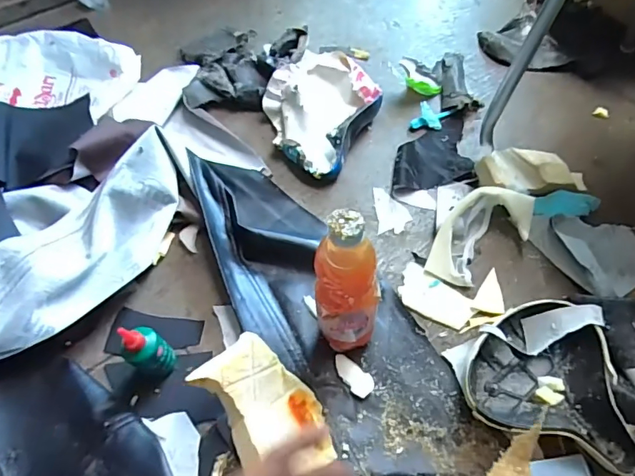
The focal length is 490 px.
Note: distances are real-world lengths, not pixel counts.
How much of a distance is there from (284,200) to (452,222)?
25.2 cm

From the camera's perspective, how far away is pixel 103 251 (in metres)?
0.670

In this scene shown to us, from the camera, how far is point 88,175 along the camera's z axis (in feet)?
2.422

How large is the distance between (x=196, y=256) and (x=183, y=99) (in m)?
0.293

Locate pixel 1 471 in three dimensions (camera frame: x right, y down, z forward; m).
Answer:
(-0.332, 0.247, 0.545)

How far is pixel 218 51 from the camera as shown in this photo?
921 mm

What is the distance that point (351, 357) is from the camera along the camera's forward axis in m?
0.612

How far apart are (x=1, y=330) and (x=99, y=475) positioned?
7.76 inches

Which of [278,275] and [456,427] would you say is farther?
[278,275]

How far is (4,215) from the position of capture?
2.229ft

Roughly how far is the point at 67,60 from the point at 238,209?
0.433 metres

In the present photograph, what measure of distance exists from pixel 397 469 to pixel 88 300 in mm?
436

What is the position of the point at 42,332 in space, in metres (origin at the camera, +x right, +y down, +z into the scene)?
(-0.321, 0.111, 0.599)

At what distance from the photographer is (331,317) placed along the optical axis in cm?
55.1

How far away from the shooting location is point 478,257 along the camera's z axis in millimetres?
683

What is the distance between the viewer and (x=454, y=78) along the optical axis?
2.803 feet

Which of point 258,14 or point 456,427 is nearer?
point 456,427

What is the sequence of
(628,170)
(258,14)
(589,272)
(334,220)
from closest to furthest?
(334,220) < (589,272) < (628,170) < (258,14)

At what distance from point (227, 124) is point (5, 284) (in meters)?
0.395

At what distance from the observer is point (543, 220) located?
68.7 centimetres

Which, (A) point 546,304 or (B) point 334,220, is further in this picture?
(A) point 546,304

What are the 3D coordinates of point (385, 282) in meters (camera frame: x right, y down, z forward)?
(0.095, 0.061, 0.664)

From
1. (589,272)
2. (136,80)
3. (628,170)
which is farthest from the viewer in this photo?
(136,80)
